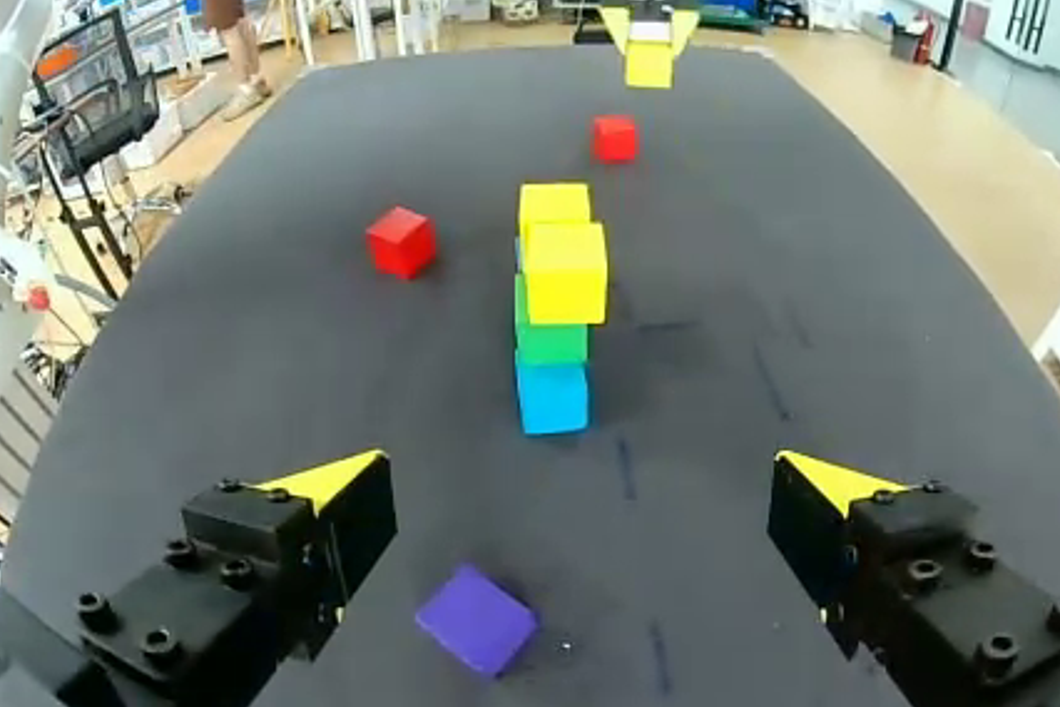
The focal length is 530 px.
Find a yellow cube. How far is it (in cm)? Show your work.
Position in the image: (566, 255)
Endpoints: (566, 225), (566, 324)
Size in pixels = 324 - 225 = 99 px
Physical size ≈ 4.0 cm
Distance from the camera = focal length * physical size / size in pixels = 530 * 4.0 / 99 = 21.4 cm
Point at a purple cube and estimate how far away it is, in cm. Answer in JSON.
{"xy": [471, 616], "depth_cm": 14.8}
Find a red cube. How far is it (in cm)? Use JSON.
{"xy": [399, 237], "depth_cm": 30.5}
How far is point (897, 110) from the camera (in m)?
2.623
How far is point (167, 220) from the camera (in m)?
1.625
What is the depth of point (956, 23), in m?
3.285
